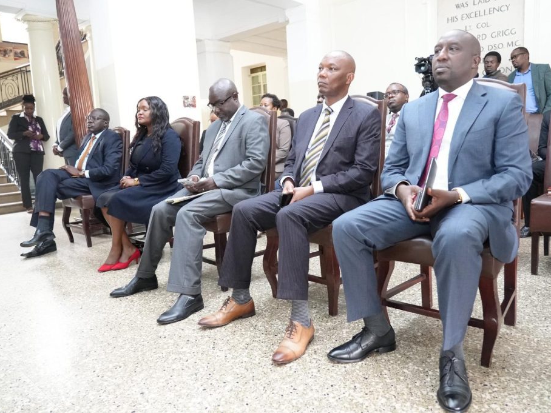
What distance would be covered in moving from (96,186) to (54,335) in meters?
1.67

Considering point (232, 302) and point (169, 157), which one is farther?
point (169, 157)

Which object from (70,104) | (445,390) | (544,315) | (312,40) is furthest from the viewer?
(312,40)

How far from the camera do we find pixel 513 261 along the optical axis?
170 cm

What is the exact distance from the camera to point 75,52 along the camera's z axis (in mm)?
4448

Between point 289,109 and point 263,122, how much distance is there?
2997mm

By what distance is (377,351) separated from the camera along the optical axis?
5.35 feet

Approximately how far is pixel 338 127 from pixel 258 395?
117 cm

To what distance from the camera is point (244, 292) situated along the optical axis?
2.01 meters

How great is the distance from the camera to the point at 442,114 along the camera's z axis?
1.64 metres

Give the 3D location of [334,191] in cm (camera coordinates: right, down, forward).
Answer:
(26, -6, 191)

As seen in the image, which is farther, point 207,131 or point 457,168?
point 207,131

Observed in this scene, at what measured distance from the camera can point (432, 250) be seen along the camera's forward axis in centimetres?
139

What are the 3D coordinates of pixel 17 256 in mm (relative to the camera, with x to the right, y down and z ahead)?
(-2115, 413, 3575)

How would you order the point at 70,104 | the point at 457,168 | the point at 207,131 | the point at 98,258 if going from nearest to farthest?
1. the point at 457,168
2. the point at 207,131
3. the point at 98,258
4. the point at 70,104

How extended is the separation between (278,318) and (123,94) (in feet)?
11.1

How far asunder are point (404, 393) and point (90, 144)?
3.32 metres

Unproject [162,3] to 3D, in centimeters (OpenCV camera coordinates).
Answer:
(-122, -218, 466)

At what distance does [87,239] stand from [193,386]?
260 cm

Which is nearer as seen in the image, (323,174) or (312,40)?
(323,174)

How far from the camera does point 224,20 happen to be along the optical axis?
8.31 m

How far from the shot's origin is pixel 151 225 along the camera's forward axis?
2341 millimetres

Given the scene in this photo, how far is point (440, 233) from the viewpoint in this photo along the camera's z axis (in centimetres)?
136
